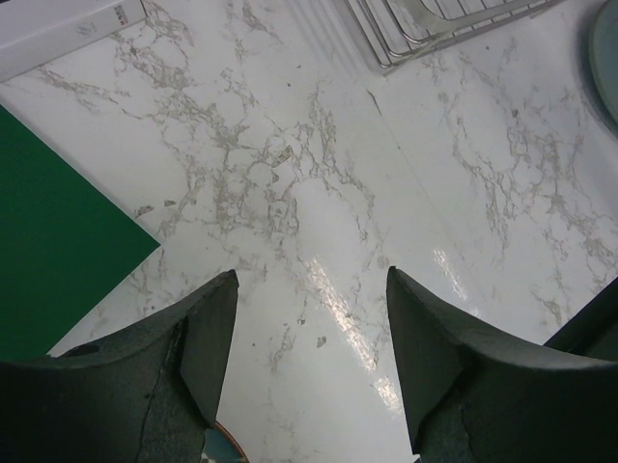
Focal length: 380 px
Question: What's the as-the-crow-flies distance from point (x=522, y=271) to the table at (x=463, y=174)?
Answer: Close to 12cm.

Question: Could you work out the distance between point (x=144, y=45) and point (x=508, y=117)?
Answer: That's roughly 38cm.

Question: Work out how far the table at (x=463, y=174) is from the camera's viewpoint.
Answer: The camera is 40cm from the table at (x=463, y=174).

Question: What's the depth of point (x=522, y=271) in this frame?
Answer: Roughly 40cm.

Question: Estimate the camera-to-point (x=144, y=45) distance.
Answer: Around 32cm.

